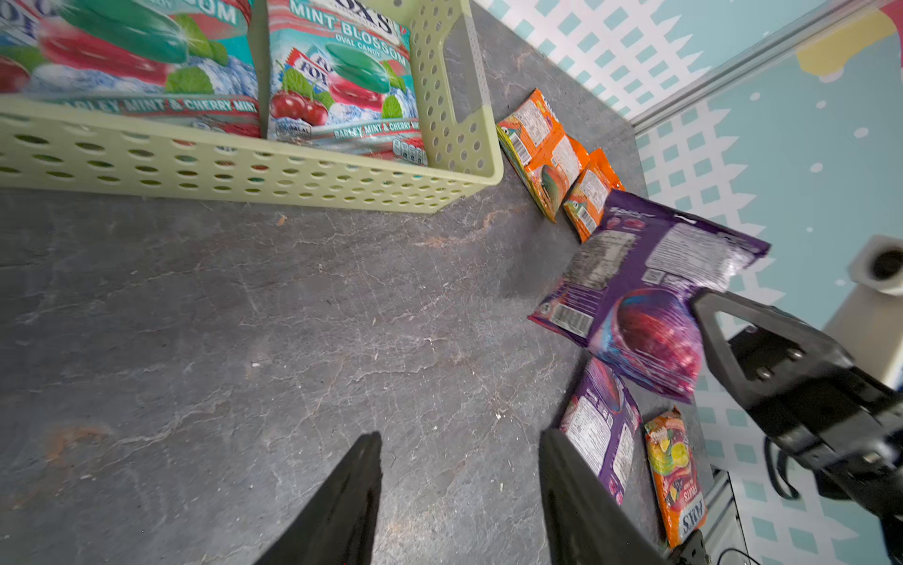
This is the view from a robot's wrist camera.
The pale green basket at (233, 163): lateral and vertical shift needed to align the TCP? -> left by 11.0 cm, up by 6.3 cm
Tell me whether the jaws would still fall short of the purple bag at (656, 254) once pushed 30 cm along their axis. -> no
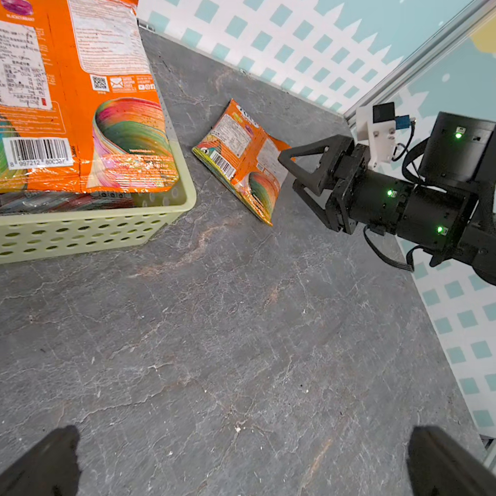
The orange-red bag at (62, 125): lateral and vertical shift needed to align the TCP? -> left by 11.9 cm, up by 5.7 cm
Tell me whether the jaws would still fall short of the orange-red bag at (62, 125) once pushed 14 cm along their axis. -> yes
